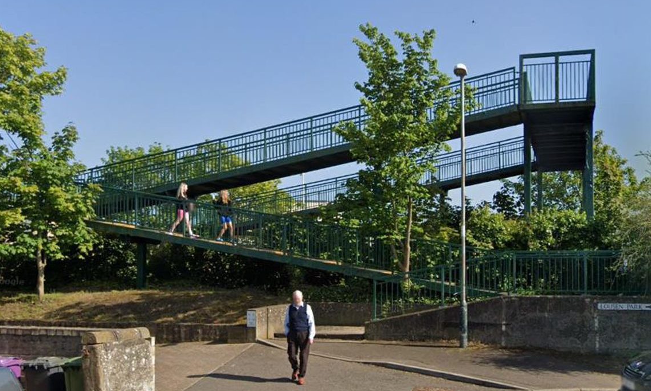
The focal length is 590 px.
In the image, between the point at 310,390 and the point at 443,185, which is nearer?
the point at 310,390

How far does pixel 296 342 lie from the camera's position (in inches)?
395

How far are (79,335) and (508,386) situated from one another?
29.5ft

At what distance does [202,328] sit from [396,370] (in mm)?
5557

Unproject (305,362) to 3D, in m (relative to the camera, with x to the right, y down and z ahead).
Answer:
(-0.32, 2.80, 10.04)

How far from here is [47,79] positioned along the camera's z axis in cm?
1951

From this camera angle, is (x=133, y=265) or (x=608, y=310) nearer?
(x=608, y=310)

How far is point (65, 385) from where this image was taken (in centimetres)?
808

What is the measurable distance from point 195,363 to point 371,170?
690 cm

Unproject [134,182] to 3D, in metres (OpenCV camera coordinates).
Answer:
(-6.80, -0.47, 21.48)

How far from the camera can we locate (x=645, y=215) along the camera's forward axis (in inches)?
427

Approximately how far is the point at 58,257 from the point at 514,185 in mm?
17940

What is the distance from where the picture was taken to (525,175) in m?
19.7

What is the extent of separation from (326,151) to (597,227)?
8216 millimetres

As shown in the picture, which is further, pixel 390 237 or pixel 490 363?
pixel 390 237

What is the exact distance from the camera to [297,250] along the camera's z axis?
1736 cm

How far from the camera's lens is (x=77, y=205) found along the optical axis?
18.7m

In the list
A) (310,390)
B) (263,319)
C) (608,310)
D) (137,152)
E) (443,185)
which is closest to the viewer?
(310,390)

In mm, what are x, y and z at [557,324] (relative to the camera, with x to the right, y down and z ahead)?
(4754, 2649, 11948)

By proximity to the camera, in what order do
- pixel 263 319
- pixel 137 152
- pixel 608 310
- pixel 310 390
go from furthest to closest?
pixel 137 152, pixel 263 319, pixel 608 310, pixel 310 390

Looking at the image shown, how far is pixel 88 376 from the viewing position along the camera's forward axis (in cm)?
770

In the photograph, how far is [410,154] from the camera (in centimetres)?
1561

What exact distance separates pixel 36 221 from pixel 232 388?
37.3ft
